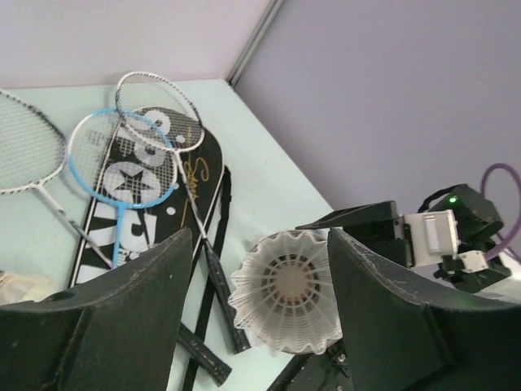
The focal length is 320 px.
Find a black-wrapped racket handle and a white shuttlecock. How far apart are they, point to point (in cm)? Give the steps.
Black-wrapped racket handle: at (239, 340), depth ≈ 51.6 cm
White shuttlecock: at (282, 299), depth ≈ 18.6 cm
Difference in the image plane ≈ 17.9 cm
Depth difference = 51.6 − 18.6 = 33.0 cm
Total distance = √(difference in the image plane² + depth difference²) = √(17.9² + 33.0²) = 37.5 cm
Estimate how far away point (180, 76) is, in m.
0.88
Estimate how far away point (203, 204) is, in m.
0.65
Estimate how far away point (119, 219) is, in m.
0.52
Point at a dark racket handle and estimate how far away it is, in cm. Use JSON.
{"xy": [208, 362], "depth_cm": 46.0}
